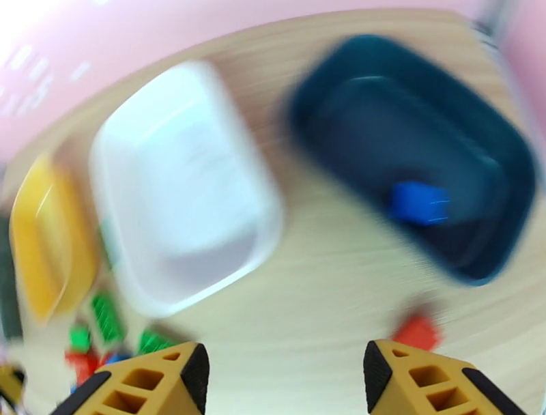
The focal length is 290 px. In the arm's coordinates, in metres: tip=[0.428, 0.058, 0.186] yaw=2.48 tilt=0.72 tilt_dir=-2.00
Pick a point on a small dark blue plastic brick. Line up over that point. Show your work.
Small dark blue plastic brick: pixel (420, 203)
Spot straight below the gripper: (322, 307)
Offset right in the image ≈ 0.091 m
Offset up in the image ≈ 0.088 m
Image right, in the arm's axes = (cos(yaw), sin(yaw)) = (cos(2.48), sin(2.48)) = (-0.789, 0.614)
Image up, in the arm's axes = (-sin(yaw), cos(yaw)) = (-0.614, -0.789)
Move = offset right × image right + offset up × image up = 0.091 × (-0.789, 0.614) + 0.088 × (-0.614, -0.789) = (-0.126, -0.014) m
Goal = tip + move = (0.428, 0.058) + (-0.126, -0.014) = (0.302, 0.044) m
Distance to move = √((-0.126)² + (-0.014)²) = 0.127 m
Lined up to begin with (within 0.02 m)? 0.127 ≥ 0.02, so no
